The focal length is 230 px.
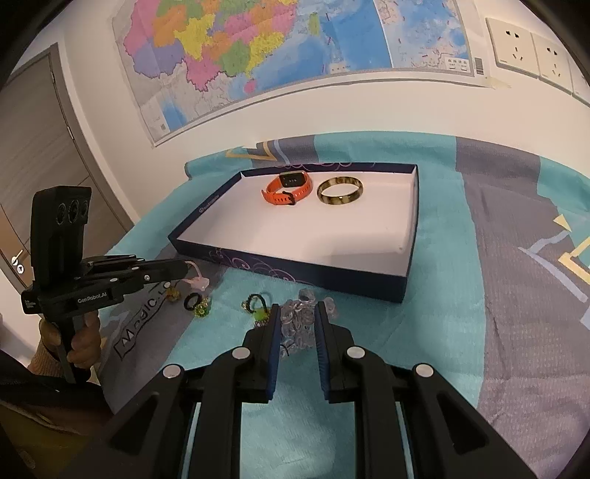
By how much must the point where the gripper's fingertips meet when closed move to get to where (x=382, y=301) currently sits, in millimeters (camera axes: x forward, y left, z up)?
(36, -67, 0)

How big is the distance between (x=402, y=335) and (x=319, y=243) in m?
0.13

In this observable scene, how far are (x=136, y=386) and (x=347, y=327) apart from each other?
0.21 metres

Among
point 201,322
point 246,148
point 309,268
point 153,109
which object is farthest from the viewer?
point 153,109

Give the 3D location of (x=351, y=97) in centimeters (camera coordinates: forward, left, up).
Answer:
(30.8, -9.5, 26.8)

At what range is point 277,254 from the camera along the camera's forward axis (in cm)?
23.9

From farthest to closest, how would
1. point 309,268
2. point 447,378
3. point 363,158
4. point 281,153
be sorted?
1. point 281,153
2. point 363,158
3. point 309,268
4. point 447,378

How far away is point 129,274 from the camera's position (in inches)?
5.85

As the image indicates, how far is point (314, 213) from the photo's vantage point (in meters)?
0.27

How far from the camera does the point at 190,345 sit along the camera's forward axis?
18.4 cm

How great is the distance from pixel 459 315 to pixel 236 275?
214 mm

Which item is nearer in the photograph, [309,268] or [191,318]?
[309,268]

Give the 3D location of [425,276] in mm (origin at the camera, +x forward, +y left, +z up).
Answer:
(168, -109, -18)

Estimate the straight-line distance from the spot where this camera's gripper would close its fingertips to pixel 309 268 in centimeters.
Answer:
5.5

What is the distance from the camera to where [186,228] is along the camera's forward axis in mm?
307

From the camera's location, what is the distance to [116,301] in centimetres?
13.2

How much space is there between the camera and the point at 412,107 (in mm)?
271

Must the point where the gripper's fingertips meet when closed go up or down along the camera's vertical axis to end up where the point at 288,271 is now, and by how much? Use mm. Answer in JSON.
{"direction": "up", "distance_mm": 22}

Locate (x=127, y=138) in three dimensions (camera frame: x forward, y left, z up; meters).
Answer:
(0.679, 0.729, 0.504)

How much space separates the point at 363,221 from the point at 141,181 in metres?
1.10

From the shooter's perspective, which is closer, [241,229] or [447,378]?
[447,378]

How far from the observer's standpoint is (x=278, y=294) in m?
0.20

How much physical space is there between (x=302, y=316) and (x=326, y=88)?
37.7 centimetres

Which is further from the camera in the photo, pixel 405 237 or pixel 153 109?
pixel 153 109

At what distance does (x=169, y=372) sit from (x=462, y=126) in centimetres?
43.8

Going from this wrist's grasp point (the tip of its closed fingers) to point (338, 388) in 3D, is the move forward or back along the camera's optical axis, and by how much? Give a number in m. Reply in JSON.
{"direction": "back", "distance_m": 0.063}

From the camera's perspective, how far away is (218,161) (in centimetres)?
52.8
